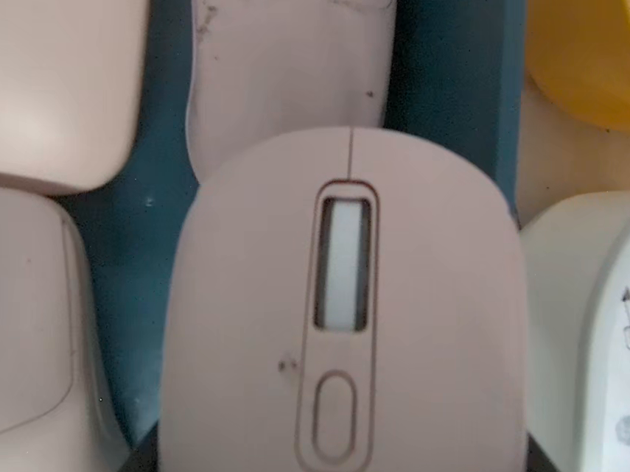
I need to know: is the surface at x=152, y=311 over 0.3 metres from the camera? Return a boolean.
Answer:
False
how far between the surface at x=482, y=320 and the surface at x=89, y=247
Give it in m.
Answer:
The estimated distance from the surface at x=89, y=247 to the surface at x=482, y=320 is 0.124 metres.
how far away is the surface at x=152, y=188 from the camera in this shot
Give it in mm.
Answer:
In camera coordinates, the surface at x=152, y=188 has a depth of 155 millimetres.
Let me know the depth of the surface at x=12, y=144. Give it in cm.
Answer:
From where the picture was taken, the surface at x=12, y=144 is about 12.3 centimetres away.
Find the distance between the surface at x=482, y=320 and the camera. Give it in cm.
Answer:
Measured from the camera, the surface at x=482, y=320 is 6.8 centimetres away.
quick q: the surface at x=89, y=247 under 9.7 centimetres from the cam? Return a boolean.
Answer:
False
